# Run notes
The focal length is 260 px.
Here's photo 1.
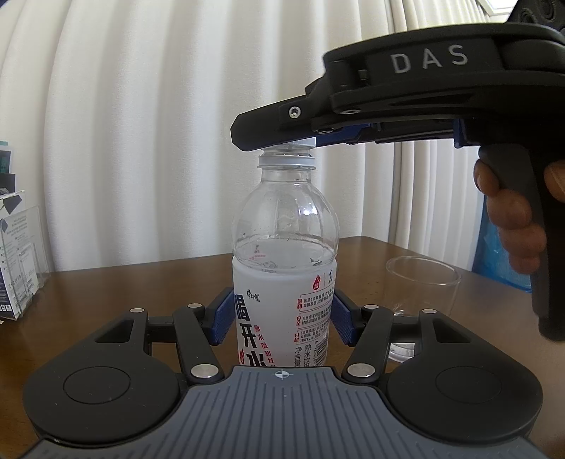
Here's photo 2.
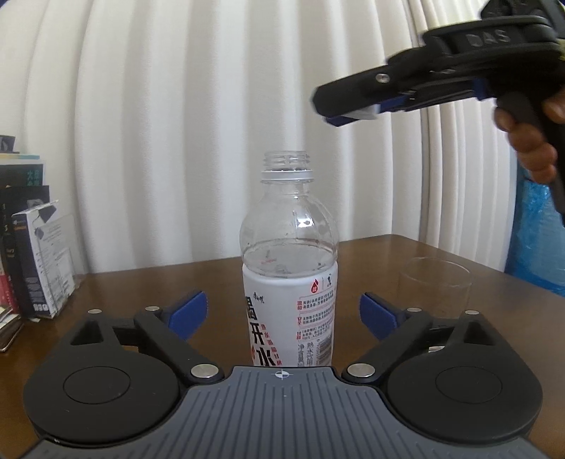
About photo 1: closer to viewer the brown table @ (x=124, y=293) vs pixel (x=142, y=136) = brown table @ (x=124, y=293)
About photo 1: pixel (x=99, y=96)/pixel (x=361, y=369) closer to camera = pixel (x=361, y=369)
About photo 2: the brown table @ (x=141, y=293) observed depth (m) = 0.36
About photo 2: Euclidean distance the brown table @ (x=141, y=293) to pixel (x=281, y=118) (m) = 0.44
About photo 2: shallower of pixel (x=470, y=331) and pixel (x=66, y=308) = pixel (x=470, y=331)
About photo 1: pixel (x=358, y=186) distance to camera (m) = 0.67
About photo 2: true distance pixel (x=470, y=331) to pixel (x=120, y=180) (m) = 0.54
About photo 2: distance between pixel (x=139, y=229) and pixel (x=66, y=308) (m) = 0.22
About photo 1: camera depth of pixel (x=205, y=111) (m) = 0.46
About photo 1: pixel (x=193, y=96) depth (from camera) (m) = 0.43
